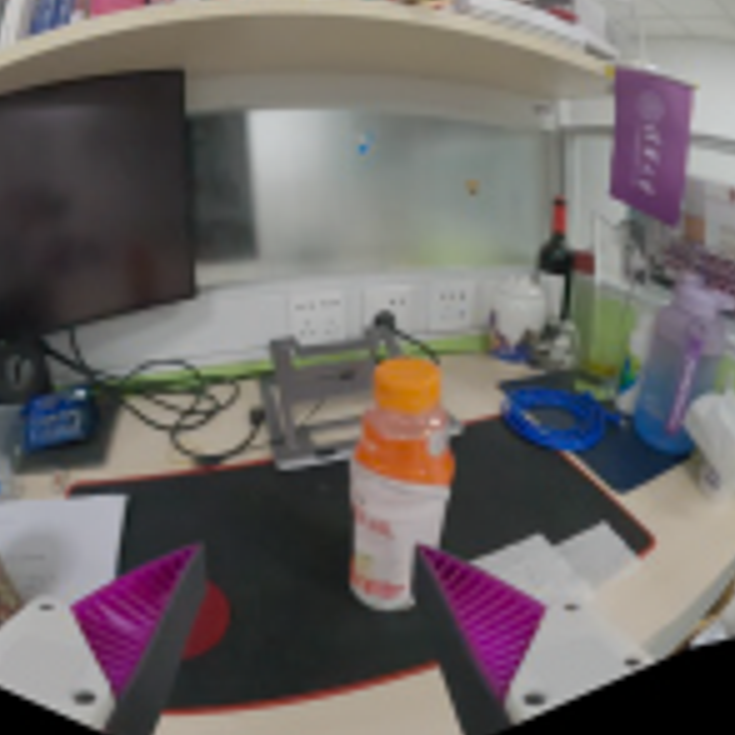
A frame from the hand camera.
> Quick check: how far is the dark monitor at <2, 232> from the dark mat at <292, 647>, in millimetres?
about 528 mm
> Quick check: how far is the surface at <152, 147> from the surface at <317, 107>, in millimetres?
about 252 mm
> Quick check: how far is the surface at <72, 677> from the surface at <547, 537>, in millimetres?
about 404 mm
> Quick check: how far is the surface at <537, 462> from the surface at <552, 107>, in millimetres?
about 620 mm
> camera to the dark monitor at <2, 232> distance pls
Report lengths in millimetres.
about 355 mm
